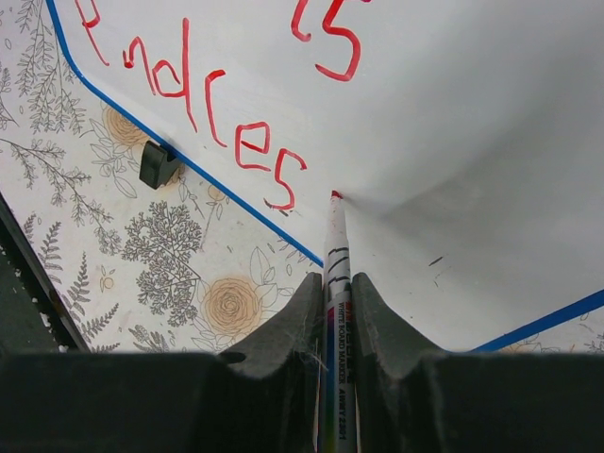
Input: Of the spot at <178, 283> and the whiteboard marker at <337, 247>, which lies nearer to the camera?
Output: The closer one is the whiteboard marker at <337, 247>.
Input: I need to know if the spot at <224, 58> is closer than 8.2 cm to the camera. (yes/no)
Output: no
Input: Which one is less deep in the scene, the spot at <18, 73> or the spot at <223, 76>?
Output: The spot at <223, 76>, by the look of it.
Input: I need to know: is the spot at <98, 20> over 10 cm from the camera? (yes/no)
Output: yes
Input: For the log: distance between the spot at <18, 73> and the whiteboard marker at <337, 247>, in centimetres?
Output: Roughly 28.7 cm in a straight line.
Input: how far is the spot at <224, 58> from the spot at <444, 314> in real life
[centimetres]
Output: 15.9 cm
